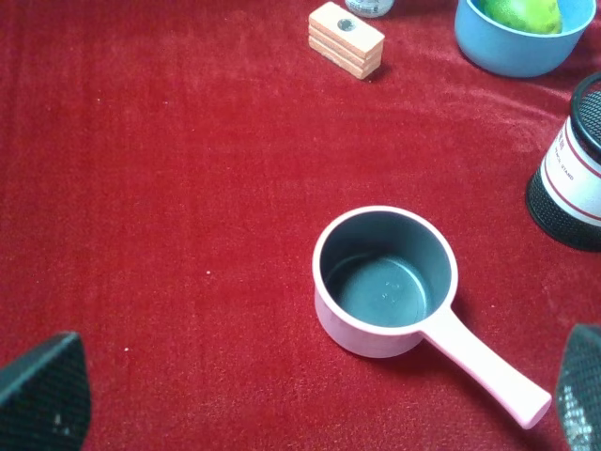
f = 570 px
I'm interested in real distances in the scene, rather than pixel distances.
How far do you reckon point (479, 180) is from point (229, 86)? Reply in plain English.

Somewhere around 22 centimeters.

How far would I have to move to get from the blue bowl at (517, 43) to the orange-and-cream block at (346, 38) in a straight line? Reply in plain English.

14 centimeters or so.

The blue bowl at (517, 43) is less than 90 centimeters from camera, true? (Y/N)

Y

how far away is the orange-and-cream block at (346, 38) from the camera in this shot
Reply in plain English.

Maybe 48 centimeters.

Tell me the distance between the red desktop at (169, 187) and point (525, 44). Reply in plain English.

Best guess: 31 centimeters.

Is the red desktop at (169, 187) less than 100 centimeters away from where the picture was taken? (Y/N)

Y

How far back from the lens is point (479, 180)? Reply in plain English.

Somewhere near 45 centimeters.

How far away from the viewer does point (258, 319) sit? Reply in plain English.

38 centimeters.

